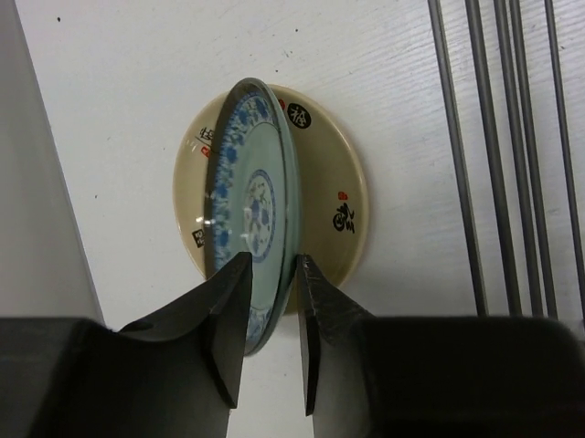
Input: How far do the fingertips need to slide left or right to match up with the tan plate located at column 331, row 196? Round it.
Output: 3 centimeters right
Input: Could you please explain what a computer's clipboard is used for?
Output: A clipboard temporarily holds text, images or files that you have copied or cut so you can paste them elsewhere.
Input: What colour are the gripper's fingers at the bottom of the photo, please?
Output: The gripper's fingers are black.
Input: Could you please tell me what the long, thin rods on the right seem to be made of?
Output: The rods seem to be made of metal.
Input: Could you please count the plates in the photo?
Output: There are two plates.
